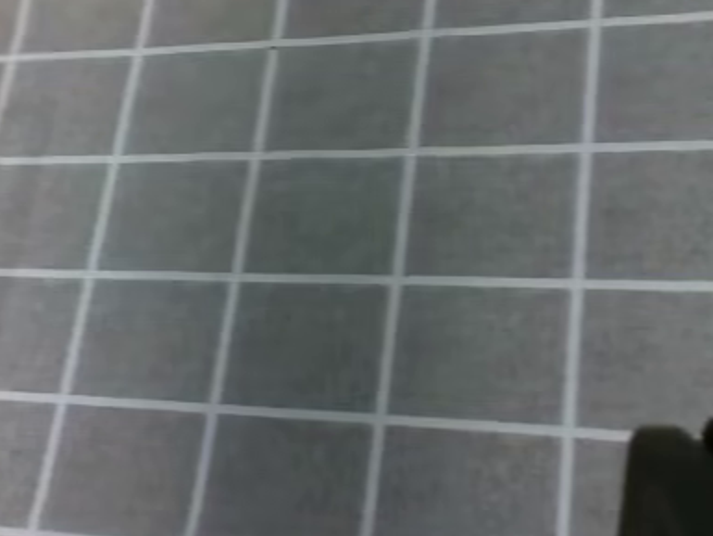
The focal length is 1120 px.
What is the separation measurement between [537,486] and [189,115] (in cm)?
15.3

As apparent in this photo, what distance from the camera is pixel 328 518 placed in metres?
0.287

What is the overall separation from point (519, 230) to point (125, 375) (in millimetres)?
117

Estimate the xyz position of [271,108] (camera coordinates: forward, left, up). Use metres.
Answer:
(0.337, 0.026, 0.048)

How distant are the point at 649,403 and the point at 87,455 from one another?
0.150 meters

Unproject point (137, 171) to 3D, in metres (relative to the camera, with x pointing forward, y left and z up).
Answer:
(0.341, 0.067, 0.030)

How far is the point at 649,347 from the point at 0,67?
0.741 ft

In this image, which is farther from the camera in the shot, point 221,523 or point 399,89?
point 399,89

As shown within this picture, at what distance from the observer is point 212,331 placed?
315 mm

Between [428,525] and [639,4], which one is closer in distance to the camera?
[428,525]

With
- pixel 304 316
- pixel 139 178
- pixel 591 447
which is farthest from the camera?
pixel 139 178

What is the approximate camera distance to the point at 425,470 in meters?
0.285

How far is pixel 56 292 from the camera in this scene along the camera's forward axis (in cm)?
33.2

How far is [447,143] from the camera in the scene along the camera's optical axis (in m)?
0.318

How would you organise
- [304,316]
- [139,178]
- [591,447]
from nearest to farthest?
[591,447]
[304,316]
[139,178]

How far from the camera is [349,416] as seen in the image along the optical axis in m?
0.295

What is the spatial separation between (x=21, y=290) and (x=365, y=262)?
0.108 metres

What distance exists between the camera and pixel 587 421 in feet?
0.918

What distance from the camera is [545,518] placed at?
0.274 meters

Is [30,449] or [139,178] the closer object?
[30,449]

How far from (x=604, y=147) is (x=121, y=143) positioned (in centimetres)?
14.5

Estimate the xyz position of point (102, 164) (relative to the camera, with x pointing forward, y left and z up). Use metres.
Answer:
(0.345, 0.079, 0.032)

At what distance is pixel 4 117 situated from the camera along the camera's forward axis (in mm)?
362
